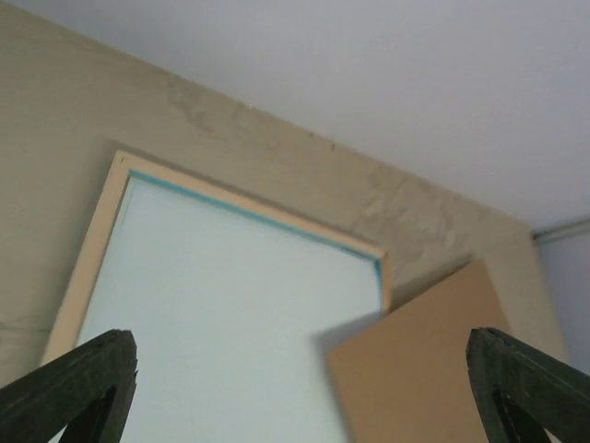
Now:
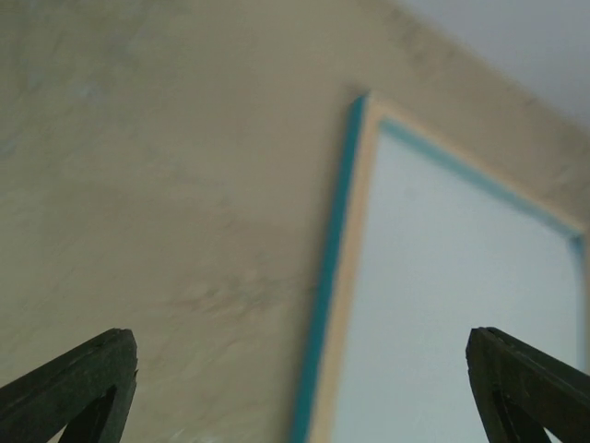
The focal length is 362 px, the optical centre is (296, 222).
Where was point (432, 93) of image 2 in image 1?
[213, 145]
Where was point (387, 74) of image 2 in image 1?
[160, 131]
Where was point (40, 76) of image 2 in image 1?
out of view
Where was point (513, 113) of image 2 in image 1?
[310, 158]
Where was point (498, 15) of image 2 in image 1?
[267, 80]
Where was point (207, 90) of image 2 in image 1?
out of view
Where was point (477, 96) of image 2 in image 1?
[268, 145]
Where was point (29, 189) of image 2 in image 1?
out of view
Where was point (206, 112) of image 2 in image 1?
out of view
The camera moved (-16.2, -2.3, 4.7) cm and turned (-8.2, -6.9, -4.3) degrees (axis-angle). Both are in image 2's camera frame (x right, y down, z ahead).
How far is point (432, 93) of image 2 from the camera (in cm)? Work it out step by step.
Same point in image 1: (213, 145)
Lens distortion: small
Without the rotation = (213, 145) rotated by (8.2, 6.9, 4.3) degrees = (263, 86)
Disparity in x = 263 - 432 = -169 px
Pixels from centre = 263 - 296 = -33 px
Depth = (focal length * move right - pixels from centre * move ahead) / disparity = (362 * (-16.2) - (-33) * 4.7) / (-169) = (-5864.4 - (-155.1)) / (-169) = -5709.3 / (-169) = 33.8 cm
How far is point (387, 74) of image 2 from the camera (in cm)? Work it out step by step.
Same point in image 1: (160, 131)
Lens distortion: small
Without the rotation = (160, 131) rotated by (8.2, 6.9, 4.3) degrees = (212, 69)
Disparity in x = 212 - 387 = -175 px
Pixels from centre = 212 - 296 = -84 px
Depth = (focal length * move right - pixels from centre * move ahead) / disparity = (362 * (-16.2) - (-84) * 4.7) / (-175) = (-5864.4 - (-394.8)) / (-175) = -5469.6 / (-175) = 31.3 cm
